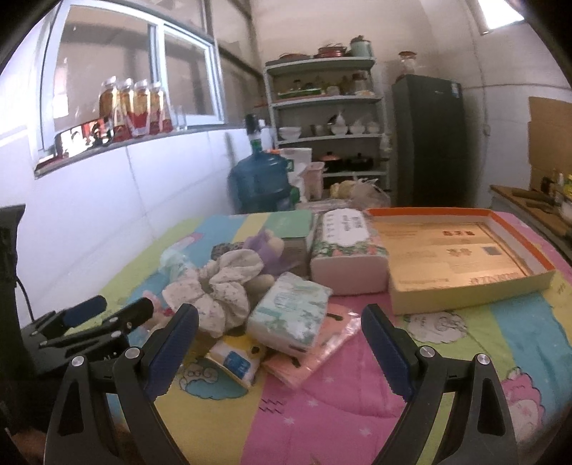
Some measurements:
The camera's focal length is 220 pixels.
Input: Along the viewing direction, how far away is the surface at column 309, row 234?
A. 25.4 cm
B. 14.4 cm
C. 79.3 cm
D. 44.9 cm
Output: A. 25.4 cm
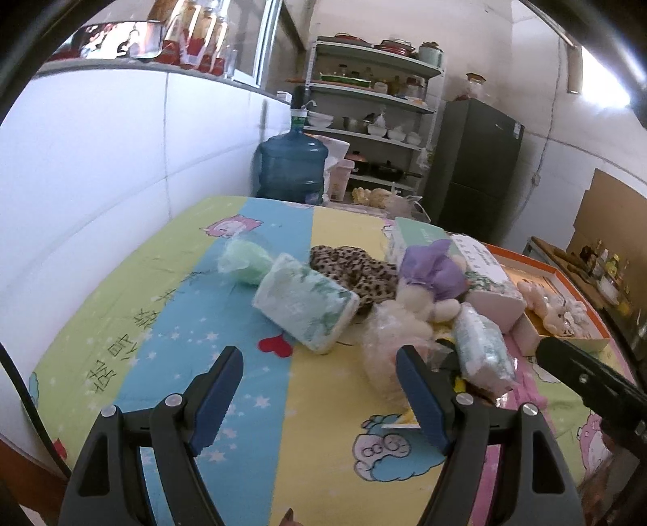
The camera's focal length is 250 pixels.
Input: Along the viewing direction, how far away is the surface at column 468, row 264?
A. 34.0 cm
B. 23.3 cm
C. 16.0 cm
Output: B. 23.3 cm
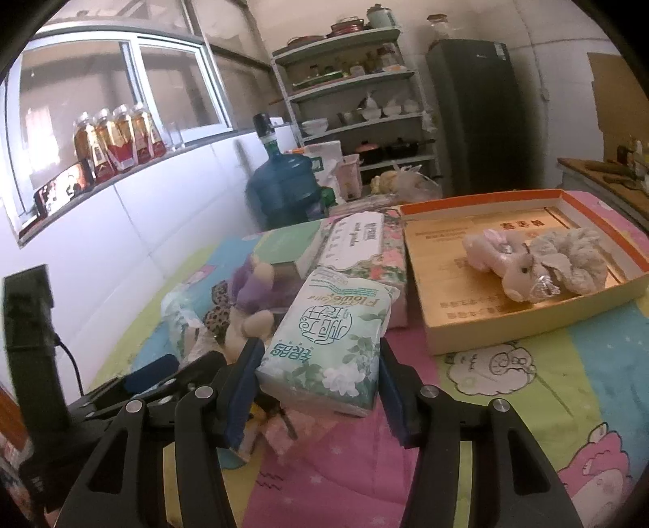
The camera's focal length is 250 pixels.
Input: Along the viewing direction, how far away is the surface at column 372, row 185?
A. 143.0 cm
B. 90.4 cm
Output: A. 143.0 cm
